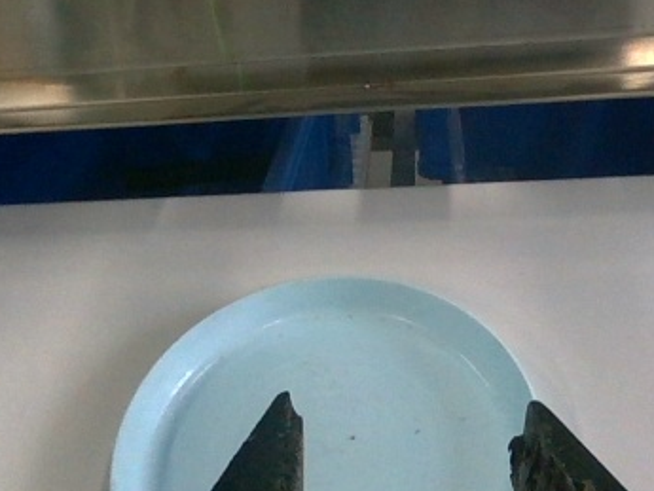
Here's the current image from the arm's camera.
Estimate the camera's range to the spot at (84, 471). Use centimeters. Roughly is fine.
35 centimeters.
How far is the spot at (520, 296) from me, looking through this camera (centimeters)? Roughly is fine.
40 centimeters.
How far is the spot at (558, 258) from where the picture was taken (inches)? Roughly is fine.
16 inches.
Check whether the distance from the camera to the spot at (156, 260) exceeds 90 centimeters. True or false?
False.
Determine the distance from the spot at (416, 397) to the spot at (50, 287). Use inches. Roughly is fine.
9 inches.
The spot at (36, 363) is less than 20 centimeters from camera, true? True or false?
False.
